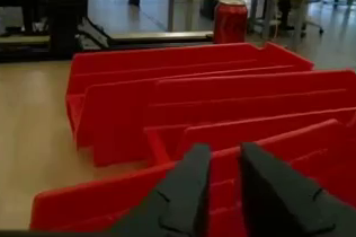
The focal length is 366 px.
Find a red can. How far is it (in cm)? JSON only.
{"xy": [230, 18], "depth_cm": 70.5}
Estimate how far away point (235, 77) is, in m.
0.391
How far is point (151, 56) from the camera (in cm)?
46.2
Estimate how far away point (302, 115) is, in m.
0.316
